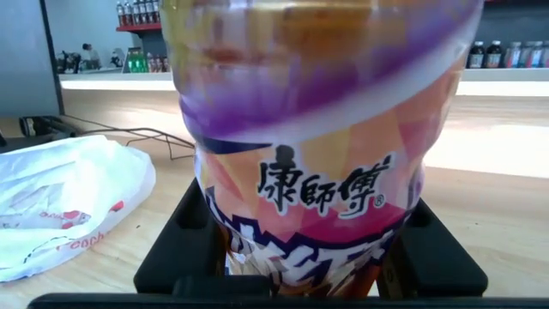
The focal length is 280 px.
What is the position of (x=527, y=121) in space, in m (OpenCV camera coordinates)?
(0.384, -0.049, 0.425)

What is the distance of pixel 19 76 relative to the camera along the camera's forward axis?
2.138ft

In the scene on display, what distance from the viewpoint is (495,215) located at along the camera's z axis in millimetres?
379

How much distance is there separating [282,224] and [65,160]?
22.77 inches

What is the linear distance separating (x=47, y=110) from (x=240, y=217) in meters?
0.805

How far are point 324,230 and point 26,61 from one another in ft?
2.810

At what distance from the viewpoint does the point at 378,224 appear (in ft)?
0.228

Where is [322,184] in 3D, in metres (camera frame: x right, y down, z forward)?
(0.010, 0.007, 0.062)

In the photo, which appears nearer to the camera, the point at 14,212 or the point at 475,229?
the point at 475,229

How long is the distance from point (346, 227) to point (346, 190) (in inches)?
0.42

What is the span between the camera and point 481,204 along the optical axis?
1.320 ft

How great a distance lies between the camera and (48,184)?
50.7 cm

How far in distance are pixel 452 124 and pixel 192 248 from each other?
20.01 inches

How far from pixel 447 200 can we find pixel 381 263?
0.407 metres

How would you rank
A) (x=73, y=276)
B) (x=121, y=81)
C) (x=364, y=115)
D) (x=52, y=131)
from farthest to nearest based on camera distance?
(x=52, y=131) > (x=121, y=81) > (x=73, y=276) > (x=364, y=115)

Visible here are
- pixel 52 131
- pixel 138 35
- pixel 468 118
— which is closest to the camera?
pixel 468 118

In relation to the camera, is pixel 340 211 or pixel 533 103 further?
pixel 533 103

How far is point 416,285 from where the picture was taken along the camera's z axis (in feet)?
0.216

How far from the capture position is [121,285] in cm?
32.4

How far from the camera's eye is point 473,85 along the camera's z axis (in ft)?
1.228

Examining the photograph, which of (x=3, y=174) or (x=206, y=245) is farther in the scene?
(x=3, y=174)

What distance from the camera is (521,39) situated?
61.55 inches

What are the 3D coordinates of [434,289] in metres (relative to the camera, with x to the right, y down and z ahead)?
(0.037, 0.031, 0.064)
